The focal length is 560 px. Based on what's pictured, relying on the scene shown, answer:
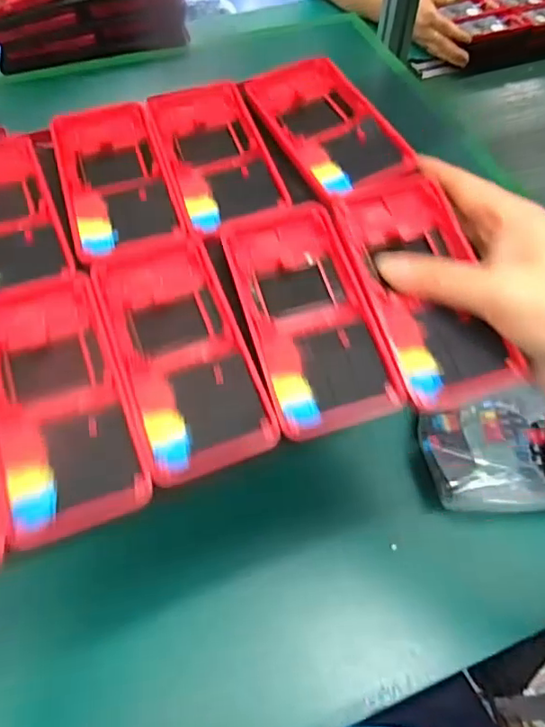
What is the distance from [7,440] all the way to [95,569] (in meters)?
0.42

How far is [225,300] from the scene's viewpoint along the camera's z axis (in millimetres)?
287

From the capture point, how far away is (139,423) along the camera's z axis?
0.26 metres

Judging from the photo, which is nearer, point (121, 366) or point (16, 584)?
point (121, 366)

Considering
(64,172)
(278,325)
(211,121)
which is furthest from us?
(211,121)

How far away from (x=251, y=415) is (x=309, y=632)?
20.12 inches

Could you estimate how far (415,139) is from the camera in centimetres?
77.0

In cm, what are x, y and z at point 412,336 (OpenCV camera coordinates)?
(7.1, -1.4, 28.5)

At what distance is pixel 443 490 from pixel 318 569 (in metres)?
0.25

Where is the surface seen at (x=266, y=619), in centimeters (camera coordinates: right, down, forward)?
(-0.7, 30.4, 67.9)

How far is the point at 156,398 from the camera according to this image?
26.7 cm

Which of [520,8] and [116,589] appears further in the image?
[520,8]

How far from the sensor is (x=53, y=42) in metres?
0.75

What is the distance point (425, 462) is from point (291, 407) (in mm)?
303

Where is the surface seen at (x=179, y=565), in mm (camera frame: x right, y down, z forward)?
(-110, 237, 666)

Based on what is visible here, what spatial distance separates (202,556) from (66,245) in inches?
18.79

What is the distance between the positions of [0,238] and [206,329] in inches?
5.06

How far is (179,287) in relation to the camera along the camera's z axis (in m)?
0.30

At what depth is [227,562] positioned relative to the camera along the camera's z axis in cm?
68.2

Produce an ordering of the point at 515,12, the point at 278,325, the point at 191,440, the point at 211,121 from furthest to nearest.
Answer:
the point at 515,12 → the point at 211,121 → the point at 278,325 → the point at 191,440

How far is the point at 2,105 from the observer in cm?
73.3

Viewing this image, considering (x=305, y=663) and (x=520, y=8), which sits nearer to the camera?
(x=305, y=663)

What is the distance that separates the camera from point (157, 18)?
76.2 cm
